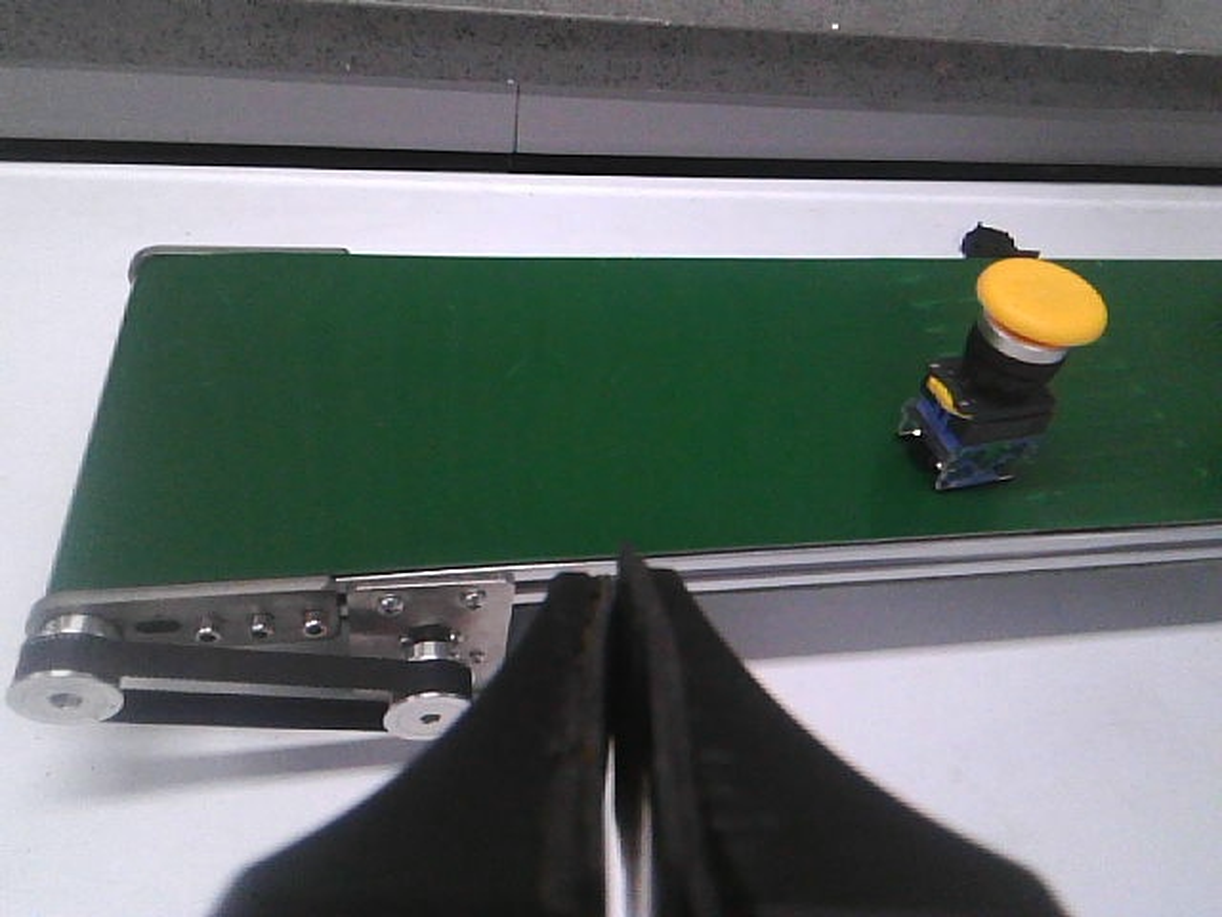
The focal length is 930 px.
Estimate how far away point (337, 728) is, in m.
0.285
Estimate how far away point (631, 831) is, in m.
0.107
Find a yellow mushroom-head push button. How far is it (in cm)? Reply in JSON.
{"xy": [978, 419], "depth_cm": 30.1}
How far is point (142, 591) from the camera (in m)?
0.260
